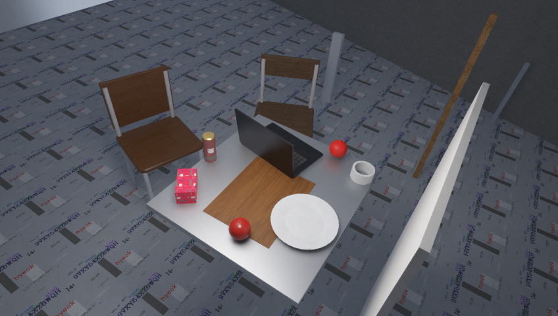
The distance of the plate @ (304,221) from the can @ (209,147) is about 0.5 m.
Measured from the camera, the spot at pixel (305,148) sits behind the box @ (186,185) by 0.3 m.
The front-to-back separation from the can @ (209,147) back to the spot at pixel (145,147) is 0.8 m.
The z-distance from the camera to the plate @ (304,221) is 1.3 m.
